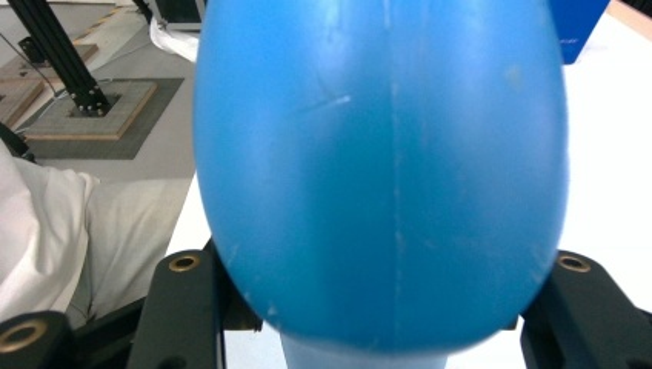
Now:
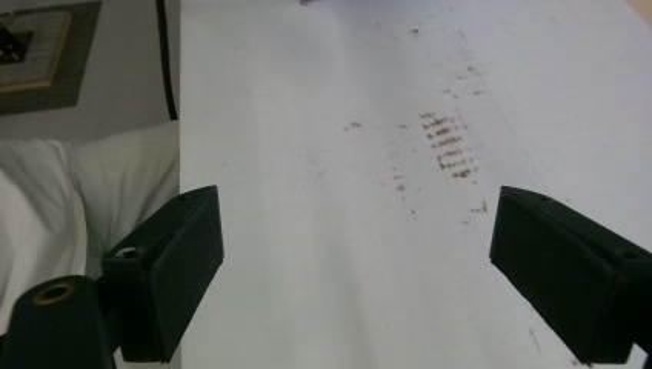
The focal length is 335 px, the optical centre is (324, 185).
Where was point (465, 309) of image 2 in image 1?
out of view
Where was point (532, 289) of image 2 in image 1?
on the gripper
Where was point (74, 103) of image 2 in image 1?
[132, 157]
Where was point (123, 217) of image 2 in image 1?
[123, 268]
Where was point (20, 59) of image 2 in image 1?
[103, 114]
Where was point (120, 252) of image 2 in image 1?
on the gripper
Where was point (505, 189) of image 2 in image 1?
on the gripper
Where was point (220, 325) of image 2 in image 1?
out of view
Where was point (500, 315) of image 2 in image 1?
out of view
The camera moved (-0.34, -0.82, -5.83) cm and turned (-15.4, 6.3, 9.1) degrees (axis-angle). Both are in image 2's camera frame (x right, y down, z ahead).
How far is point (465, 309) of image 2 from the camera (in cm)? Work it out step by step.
Same point in image 1: out of view, so can't triangulate
Depth by eye: about 22.9 cm
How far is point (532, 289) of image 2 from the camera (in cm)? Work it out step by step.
Same point in image 1: it moves with the camera, so can't triangulate
Depth by eye: about 8.2 cm
